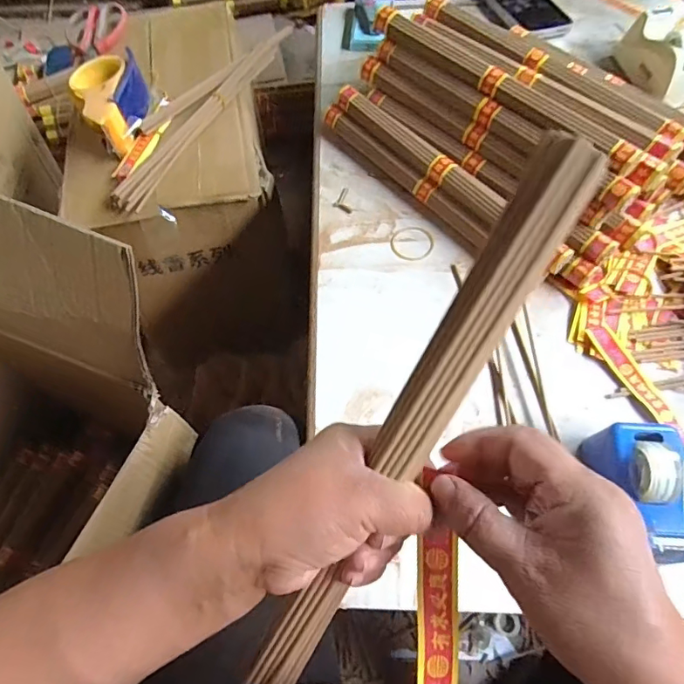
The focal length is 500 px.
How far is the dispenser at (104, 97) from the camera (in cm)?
65.7
